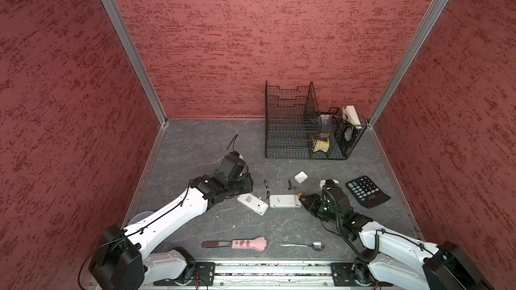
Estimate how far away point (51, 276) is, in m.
0.592
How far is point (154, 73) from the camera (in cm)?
105.2
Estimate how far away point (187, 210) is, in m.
0.508
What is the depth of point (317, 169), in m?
1.033
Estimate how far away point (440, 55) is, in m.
0.815
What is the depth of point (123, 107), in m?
0.916
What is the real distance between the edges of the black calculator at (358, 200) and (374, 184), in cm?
11.0
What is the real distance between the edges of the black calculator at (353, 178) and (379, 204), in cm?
14.2
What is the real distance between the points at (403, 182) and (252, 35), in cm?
95.0
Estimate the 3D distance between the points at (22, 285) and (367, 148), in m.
1.320
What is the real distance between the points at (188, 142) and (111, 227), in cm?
72.6
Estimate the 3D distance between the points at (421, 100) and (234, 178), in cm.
84.4
